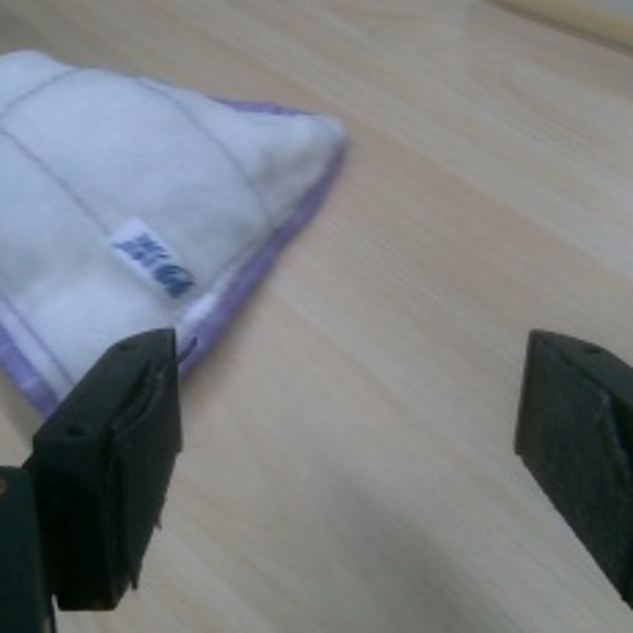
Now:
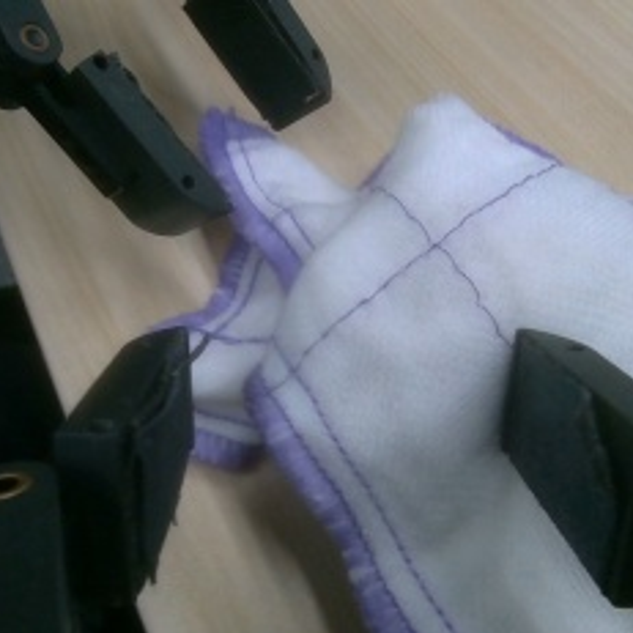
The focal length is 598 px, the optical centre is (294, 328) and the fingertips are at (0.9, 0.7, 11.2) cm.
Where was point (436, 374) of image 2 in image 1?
out of view
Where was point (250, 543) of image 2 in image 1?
out of view
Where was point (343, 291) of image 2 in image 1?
out of view
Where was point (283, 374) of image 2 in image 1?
out of view
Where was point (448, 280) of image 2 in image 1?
out of view
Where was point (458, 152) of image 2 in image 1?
[10, 74]
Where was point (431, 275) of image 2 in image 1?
out of view
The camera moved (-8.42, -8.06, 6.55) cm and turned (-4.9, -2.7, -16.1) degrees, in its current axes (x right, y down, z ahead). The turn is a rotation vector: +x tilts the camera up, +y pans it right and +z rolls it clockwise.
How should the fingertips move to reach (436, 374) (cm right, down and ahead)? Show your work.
Same point in image 1: out of view, so can't triangulate
Estimated depth ~ 10.9 cm
Right of the camera = (x - centre x) * depth / focal length = (436 - 294) * 10.9 / 598 = 2.6 cm
Down from the camera = (y - centre y) * depth / focal length = (374 - 328) * 10.9 / 598 = 0.8 cm
Offset = (right, down, depth) - fingertips = (2.6, 0.8, 10.9) - (0.9, 0.7, 11.2) = (1.7, 0.1, -0.3) cm
Would the fingertips close on that exact spot? yes
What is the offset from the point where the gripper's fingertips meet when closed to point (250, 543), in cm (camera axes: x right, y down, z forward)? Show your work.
Same point in image 1: out of view, so can't triangulate
Estimated depth ~ 12.2 cm
Right of the camera = (x - centre x) * depth / focal length = (250 - 294) * 12.2 / 598 = -0.9 cm
Down from the camera = (y - centre y) * depth / focal length = (543 - 328) * 12.2 / 598 = 4.4 cm
Offset = (right, down, depth) - fingertips = (-0.9, 4.4, 12.2) - (0.9, 0.7, 11.2) = (-1.8, 3.7, 1.0) cm
Would the fingertips close on that exact spot? no
